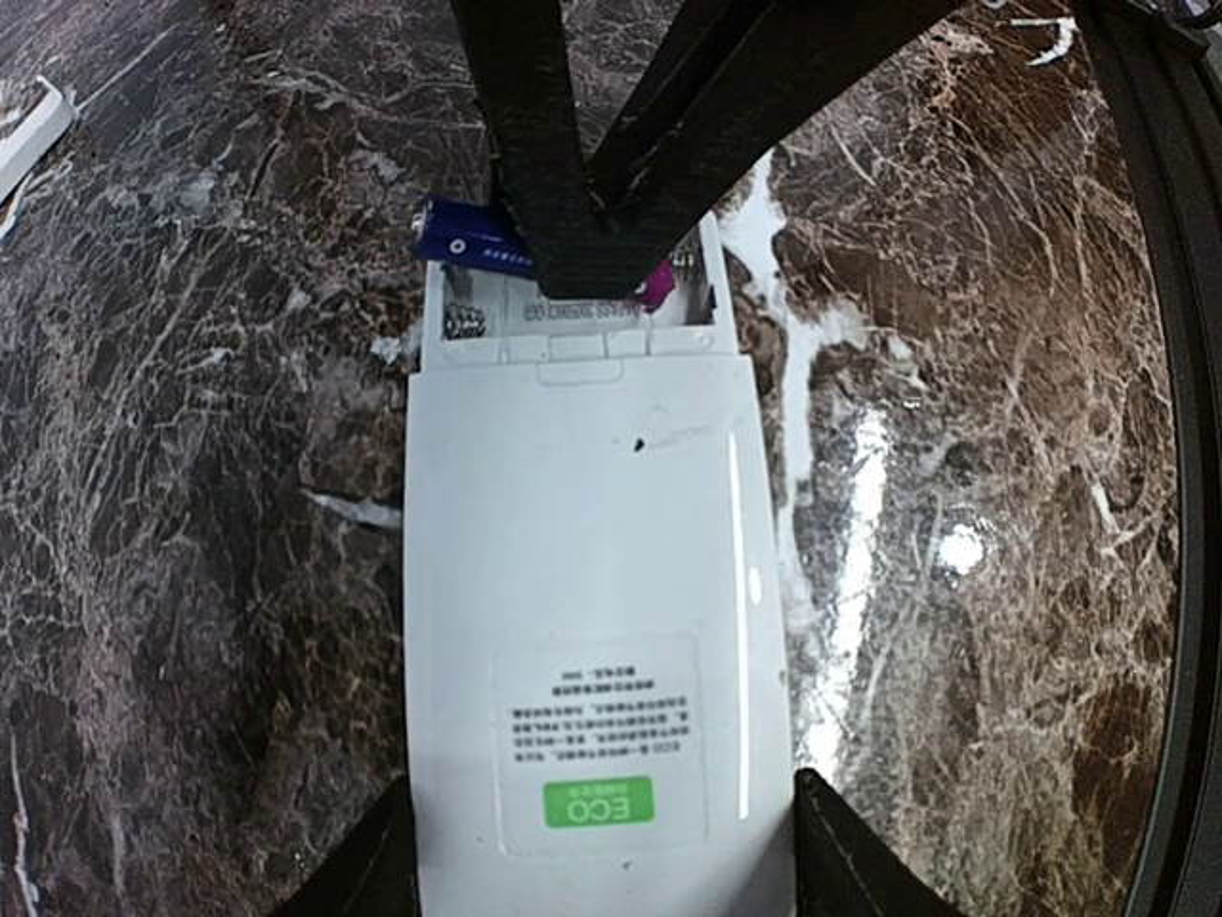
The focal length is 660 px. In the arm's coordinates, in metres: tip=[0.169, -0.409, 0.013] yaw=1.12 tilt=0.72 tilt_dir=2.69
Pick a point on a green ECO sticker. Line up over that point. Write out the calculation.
Green ECO sticker: at (583, 803)
Spot straight below the gripper: (610, 808)
Error right in the picture ≈ -0.004 m
Error up in the picture ≈ 0.005 m
Picture right, in the arm's axes = (cos(yaw), sin(yaw)) = (cos(1.12), sin(1.12)) = (0.436, 0.900)
Picture up, in the arm's axes = (-sin(yaw), cos(yaw)) = (-0.900, 0.436)
Move = error right · picture right + error up · picture up = -0.004 · (0.436, 0.900) + 0.005 · (-0.900, 0.436) = (-0.006, -0.001) m
New position = tip + move = (0.169, -0.409) + (-0.006, -0.001) = (0.163, -0.410) m
Length of the move = √((-0.006)² + (-0.001)²) = 0.006 m
Already lined up (within 0.02 m)? 0.006 < 0.02, so yes
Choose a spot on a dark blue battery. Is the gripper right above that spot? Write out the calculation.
Dark blue battery: at (461, 234)
Spot straight below the gripper: (610, 808)
Error right in the picture ≈ -0.020 m
Error up in the picture ≈ 0.083 m
Picture right, in the arm's axes = (cos(yaw), sin(yaw)) = (cos(1.12), sin(1.12)) = (0.436, 0.900)
Picture up, in the arm's axes = (-sin(yaw), cos(yaw)) = (-0.900, 0.436)
Move = error right · picture right + error up · picture up = -0.020 · (0.436, 0.900) + 0.083 · (-0.900, 0.436) = (-0.083, 0.018) m
New position = tip + move = (0.169, -0.409) + (-0.083, 0.018) = (0.086, -0.391) m
Length of the move = √((-0.083)² + 0.018²) = 0.085 m
Lined up (within 0.02 m)? 0.085 ≥ 0.02, so no
